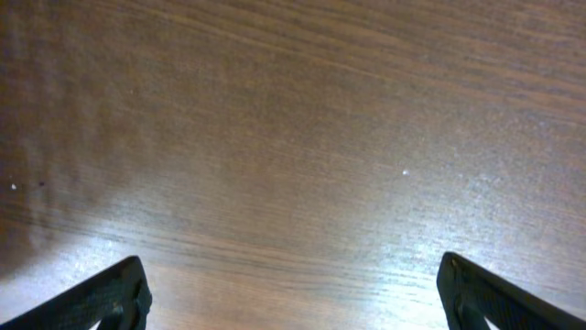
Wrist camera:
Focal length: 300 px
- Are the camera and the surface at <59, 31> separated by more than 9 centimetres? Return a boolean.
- true
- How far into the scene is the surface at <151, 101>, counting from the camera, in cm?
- It's 18.8 centimetres away.
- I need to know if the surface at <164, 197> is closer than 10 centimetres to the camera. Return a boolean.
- false
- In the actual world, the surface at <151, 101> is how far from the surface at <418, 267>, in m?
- 0.220 metres or so.
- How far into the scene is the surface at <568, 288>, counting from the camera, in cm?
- I'd say 21.9 centimetres.
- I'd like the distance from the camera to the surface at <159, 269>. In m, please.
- Somewhere near 0.235 metres.
